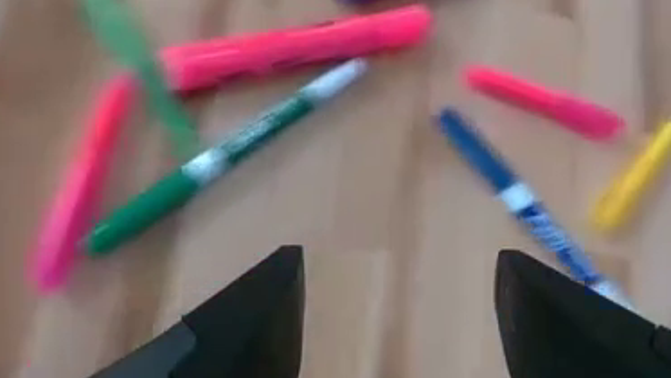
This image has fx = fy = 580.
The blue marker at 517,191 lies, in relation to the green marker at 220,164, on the right side of it in the image.
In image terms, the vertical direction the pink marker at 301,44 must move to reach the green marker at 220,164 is down.
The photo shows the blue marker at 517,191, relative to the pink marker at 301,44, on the right.
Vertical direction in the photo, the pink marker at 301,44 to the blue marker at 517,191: down.
